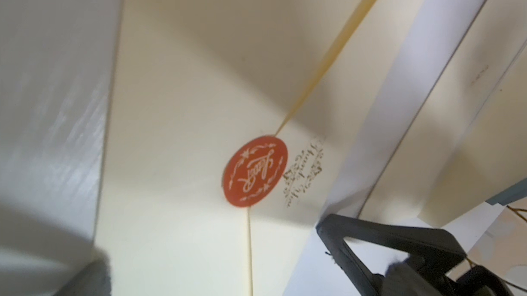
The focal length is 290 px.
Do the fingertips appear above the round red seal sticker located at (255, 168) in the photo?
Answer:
no
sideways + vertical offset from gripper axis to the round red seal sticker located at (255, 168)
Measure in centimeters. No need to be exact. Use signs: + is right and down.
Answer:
0, -2
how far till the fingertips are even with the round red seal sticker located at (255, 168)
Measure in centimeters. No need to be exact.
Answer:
3
